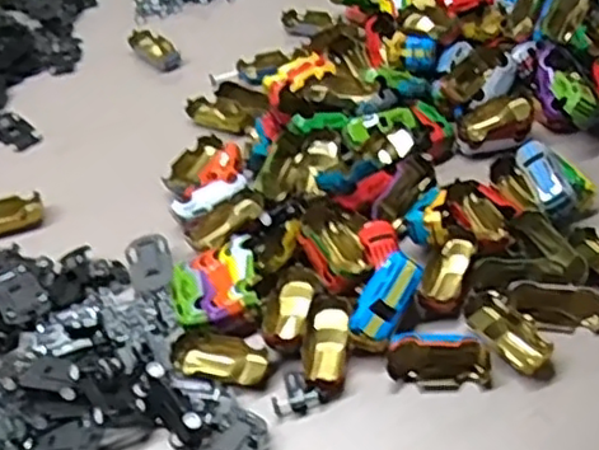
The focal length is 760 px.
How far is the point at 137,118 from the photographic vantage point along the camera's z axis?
0.747 m

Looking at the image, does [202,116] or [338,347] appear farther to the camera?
[202,116]

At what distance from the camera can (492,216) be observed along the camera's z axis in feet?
1.862

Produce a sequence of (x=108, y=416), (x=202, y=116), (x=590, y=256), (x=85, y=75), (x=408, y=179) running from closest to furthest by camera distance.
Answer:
(x=108, y=416) → (x=590, y=256) → (x=408, y=179) → (x=202, y=116) → (x=85, y=75)

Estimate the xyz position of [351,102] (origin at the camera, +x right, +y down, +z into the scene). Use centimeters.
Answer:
(4.5, -10.6, 65.3)

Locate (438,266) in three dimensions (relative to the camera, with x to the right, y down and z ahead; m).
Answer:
(0.101, 0.030, 0.547)

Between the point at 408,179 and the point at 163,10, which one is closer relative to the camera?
the point at 408,179

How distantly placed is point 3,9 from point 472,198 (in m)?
0.586

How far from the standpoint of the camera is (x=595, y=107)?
59.0cm

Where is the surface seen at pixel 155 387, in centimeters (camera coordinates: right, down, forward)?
(-8.7, 9.9, 47.7)

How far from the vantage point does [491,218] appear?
569 mm

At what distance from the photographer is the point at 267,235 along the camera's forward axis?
1.832ft

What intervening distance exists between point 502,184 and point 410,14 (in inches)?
8.18

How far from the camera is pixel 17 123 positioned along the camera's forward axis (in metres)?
0.750

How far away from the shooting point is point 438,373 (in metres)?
0.489

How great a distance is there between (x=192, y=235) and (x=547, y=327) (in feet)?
0.906

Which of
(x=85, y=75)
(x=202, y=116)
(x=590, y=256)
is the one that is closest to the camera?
(x=590, y=256)

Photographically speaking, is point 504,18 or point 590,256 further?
point 504,18

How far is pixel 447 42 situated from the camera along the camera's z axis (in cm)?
68.9

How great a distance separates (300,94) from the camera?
673 millimetres

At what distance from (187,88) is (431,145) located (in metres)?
0.268

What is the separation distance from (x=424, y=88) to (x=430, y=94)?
1.7cm

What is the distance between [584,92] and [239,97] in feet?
1.016
